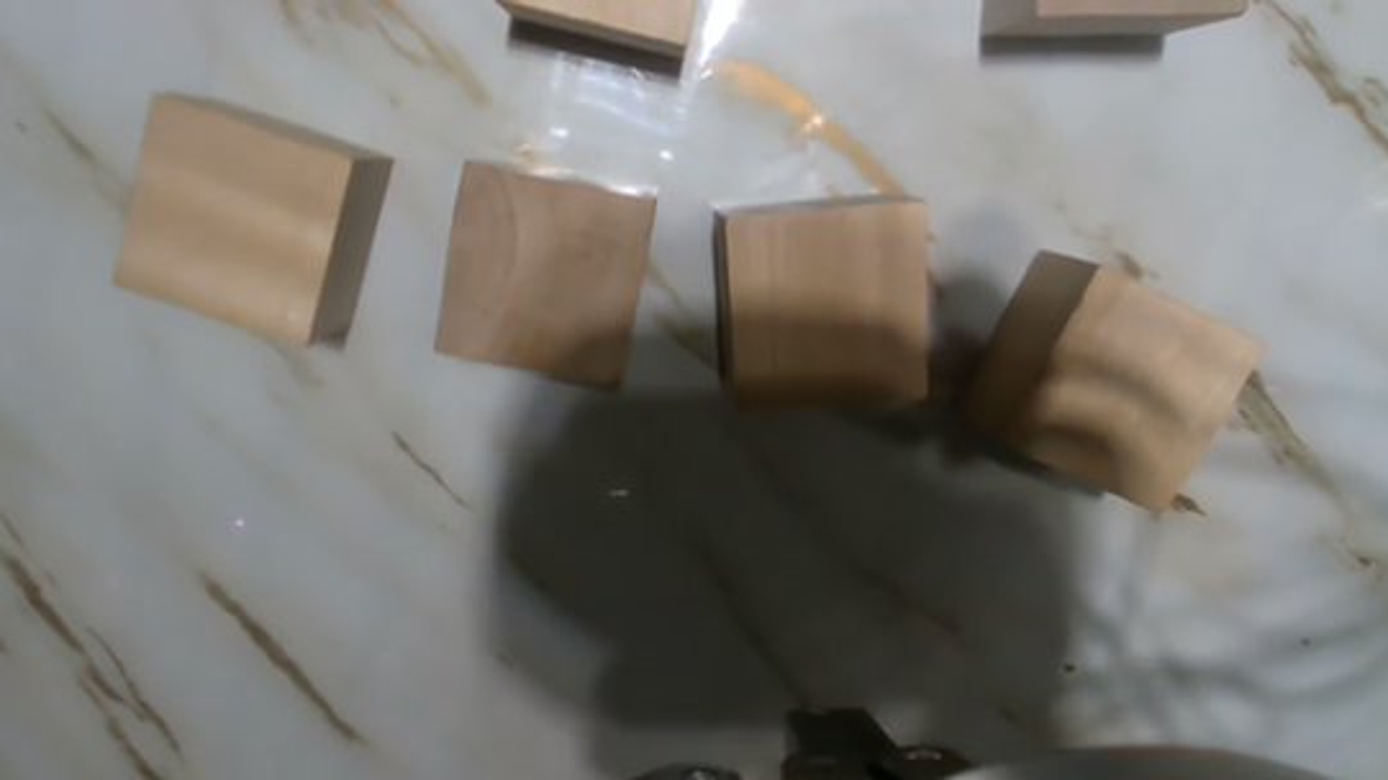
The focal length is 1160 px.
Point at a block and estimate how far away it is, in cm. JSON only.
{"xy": [260, 193], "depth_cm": 34.3}
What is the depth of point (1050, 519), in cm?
42.5
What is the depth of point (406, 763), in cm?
45.3
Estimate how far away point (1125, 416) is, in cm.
35.2
